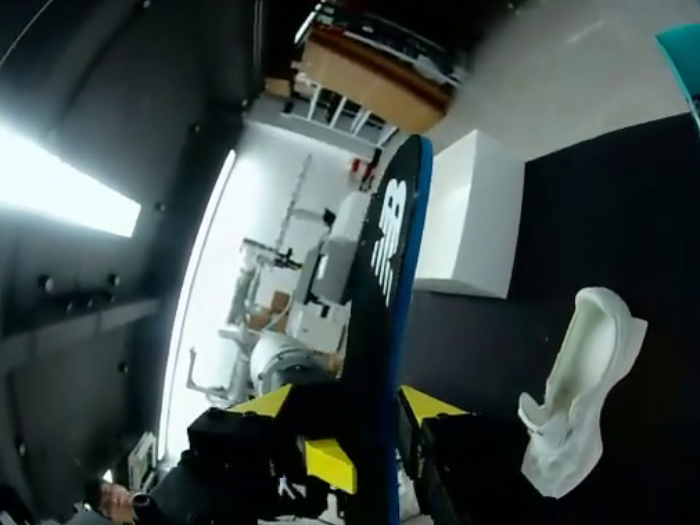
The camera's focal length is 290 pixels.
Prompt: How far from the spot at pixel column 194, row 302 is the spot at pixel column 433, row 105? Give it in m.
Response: Around 4.65 m.

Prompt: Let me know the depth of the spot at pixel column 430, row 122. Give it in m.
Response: About 3.12 m from the camera.

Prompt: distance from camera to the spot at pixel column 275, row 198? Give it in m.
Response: Somewhere near 4.86 m.

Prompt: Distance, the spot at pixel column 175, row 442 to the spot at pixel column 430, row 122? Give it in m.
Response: Roughly 6.74 m.

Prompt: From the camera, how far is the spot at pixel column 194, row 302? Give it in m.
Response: Approximately 4.54 m.

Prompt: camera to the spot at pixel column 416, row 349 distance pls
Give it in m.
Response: I'd say 0.74 m.

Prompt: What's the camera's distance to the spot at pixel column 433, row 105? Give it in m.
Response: Somewhere near 2.89 m.

